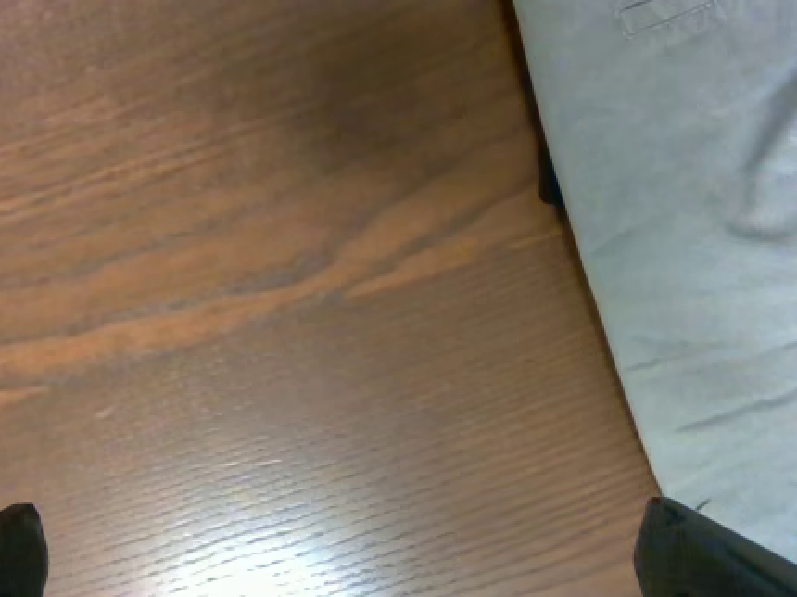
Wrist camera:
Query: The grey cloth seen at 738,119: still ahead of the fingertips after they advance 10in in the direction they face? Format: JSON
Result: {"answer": false}
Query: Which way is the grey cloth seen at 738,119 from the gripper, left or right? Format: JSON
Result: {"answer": "right"}
